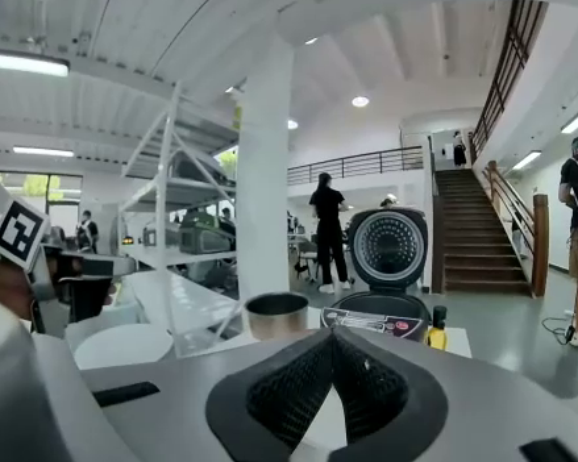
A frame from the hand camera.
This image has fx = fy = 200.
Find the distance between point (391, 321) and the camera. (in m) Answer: Roughly 0.33 m.
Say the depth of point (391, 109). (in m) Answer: About 5.09 m.
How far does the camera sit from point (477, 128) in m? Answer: Roughly 3.33 m from the viewpoint.
